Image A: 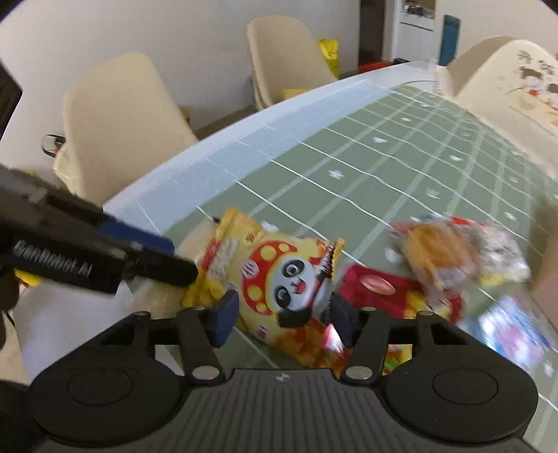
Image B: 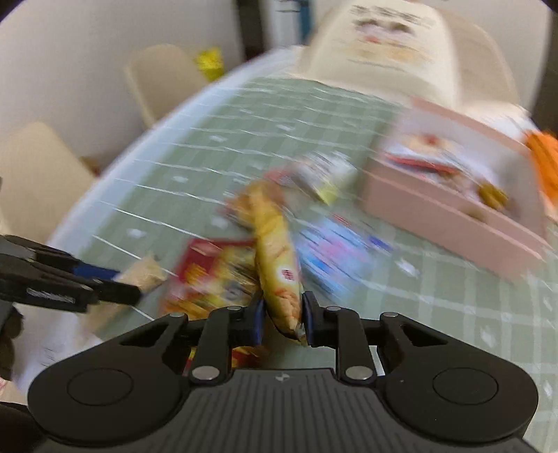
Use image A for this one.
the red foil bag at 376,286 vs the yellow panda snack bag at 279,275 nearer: the yellow panda snack bag
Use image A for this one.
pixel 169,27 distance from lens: 44 in
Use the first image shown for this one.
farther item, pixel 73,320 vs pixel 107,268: pixel 73,320
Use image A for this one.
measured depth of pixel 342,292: 7 in
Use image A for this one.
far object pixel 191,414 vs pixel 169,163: pixel 169,163
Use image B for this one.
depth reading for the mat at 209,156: 14 in
